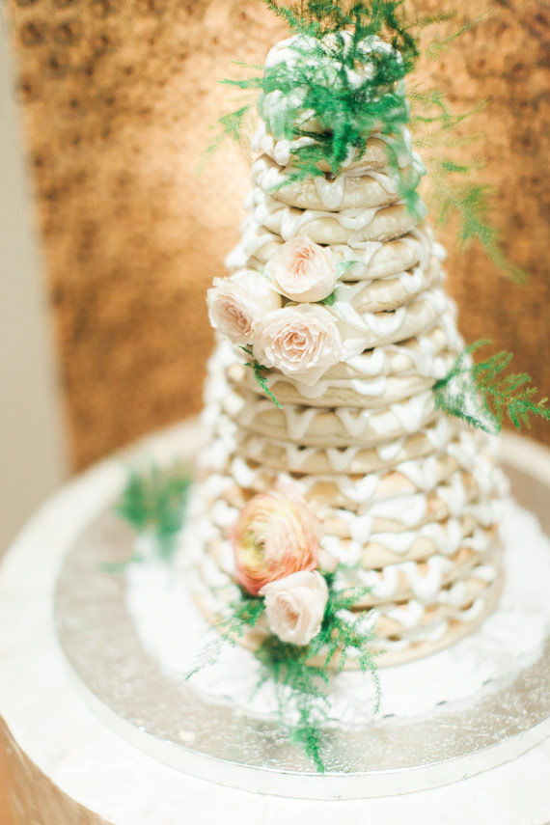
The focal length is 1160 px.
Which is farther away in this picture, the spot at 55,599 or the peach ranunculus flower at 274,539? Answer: The spot at 55,599
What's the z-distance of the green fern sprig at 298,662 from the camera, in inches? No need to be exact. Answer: 25 in
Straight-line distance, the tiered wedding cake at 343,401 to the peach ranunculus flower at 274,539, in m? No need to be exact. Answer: 0.08 m
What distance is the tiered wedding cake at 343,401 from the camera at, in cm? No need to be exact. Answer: 62 cm
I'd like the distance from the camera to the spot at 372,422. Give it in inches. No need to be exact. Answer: 25 in
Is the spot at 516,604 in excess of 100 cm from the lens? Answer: No
